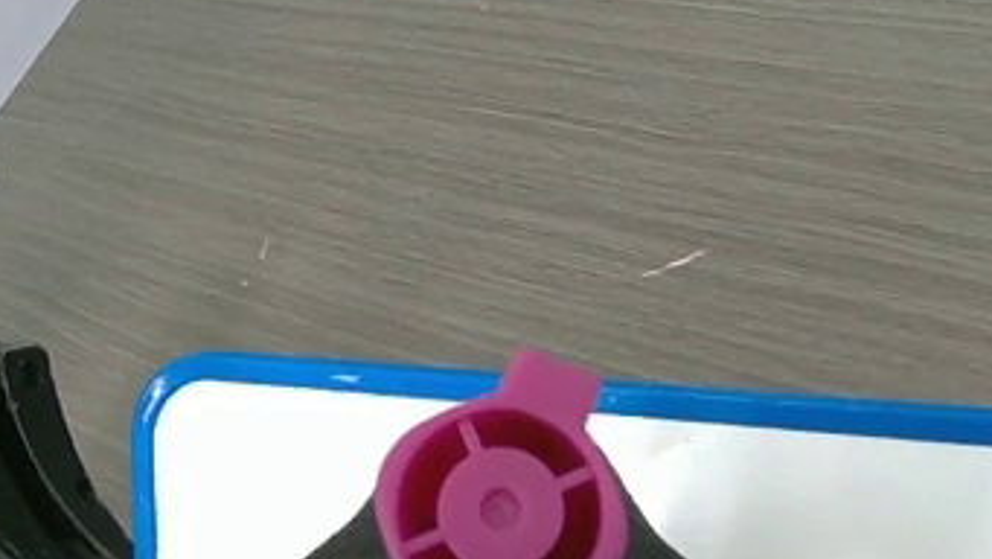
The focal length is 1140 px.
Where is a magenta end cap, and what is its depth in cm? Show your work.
Position in the image: (504, 519)
Endpoints: (382, 538), (606, 463)
Size in the image = √((606 − 382)² + (538 − 463)²) = 236 px
Physical size ≈ 1.7 cm
Distance from the camera = focal length × physical size / size in the image = 1140 × 1.7 / 236 = 8.2 cm
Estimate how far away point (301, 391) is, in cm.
23.3
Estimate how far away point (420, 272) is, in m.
0.438
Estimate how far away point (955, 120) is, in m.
0.378
